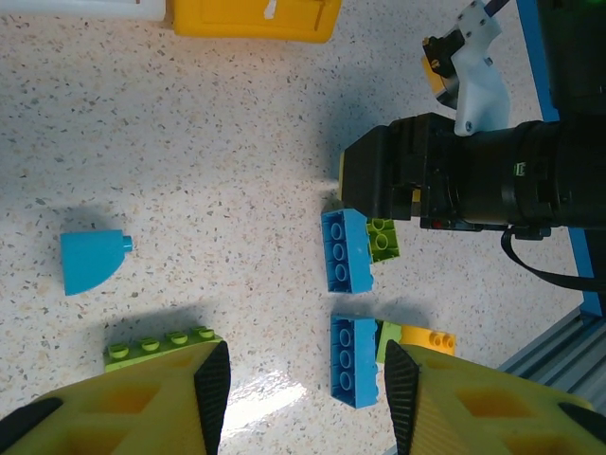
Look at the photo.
Point to a green brick. Return JSON. Answer: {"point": [161, 343]}
How far from the camera would you say the blue brick at 352,360 is in millimeters? Return JSON. Answer: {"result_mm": 273}
